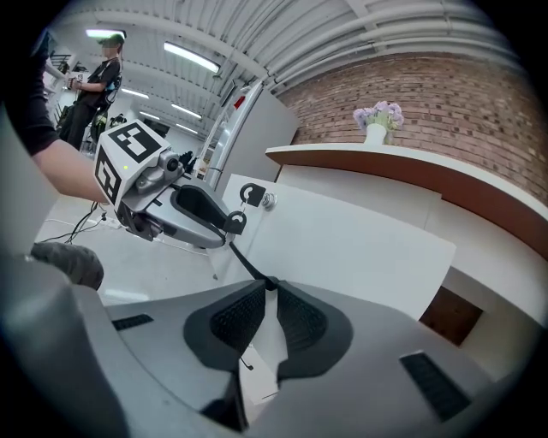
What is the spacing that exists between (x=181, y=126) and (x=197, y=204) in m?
7.407

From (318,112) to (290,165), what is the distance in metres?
1.300

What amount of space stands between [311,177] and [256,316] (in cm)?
26.2

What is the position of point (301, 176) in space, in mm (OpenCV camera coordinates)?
(66, -94, 286)

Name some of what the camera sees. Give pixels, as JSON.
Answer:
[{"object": "handle", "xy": [244, 261]}]

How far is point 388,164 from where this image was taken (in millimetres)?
127

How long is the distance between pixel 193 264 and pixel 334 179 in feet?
3.280

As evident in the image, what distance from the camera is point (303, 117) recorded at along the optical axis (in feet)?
4.126

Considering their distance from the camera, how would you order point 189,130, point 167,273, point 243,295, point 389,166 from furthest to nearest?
point 189,130 → point 167,273 → point 389,166 → point 243,295

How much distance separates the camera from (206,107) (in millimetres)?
3623

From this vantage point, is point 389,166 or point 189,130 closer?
point 389,166

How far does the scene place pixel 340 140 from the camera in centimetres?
86.6

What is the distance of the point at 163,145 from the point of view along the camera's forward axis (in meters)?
0.131

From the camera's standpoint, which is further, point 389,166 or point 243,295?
point 389,166

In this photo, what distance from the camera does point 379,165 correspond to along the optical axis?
0.141 m

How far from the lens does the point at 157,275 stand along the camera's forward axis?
22.50 inches

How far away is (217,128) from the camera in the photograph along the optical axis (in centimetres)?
185.7

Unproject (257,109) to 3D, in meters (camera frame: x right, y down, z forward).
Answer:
(-0.130, -0.900, 0.898)
